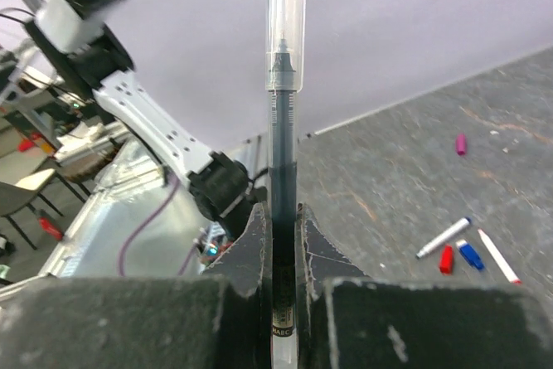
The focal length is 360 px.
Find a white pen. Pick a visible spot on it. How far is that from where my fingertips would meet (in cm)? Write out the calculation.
Where the fingertips would meet: pixel (287, 211), depth ≈ 15.0 cm
White pen: pixel (462, 224), depth ≈ 45.2 cm
Forward = object depth − fingertip depth = 45.2 − 15.0 = 30.2 cm
Right of the fingertips ≈ 21.9 cm
Down from the fingertips ≈ 5.1 cm
Total distance = √(forward² + right² + down²) = √(30.2² + 21.9² + 5.1²) = 37.7 cm
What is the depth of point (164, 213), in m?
0.783
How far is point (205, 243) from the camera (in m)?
0.645
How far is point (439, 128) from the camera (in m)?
0.625
